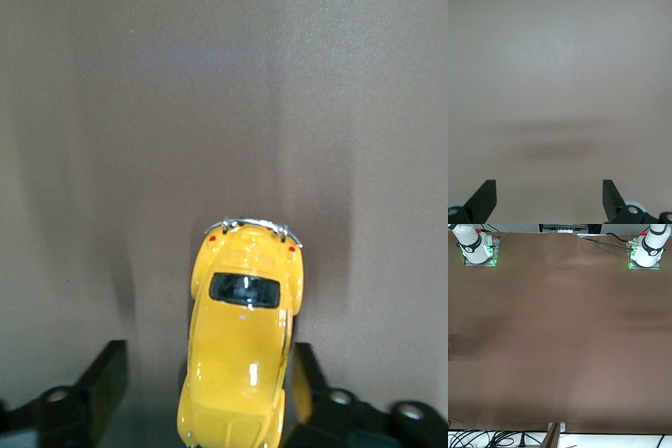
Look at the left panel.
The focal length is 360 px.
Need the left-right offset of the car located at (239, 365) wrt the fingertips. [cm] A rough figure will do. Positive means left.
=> -1
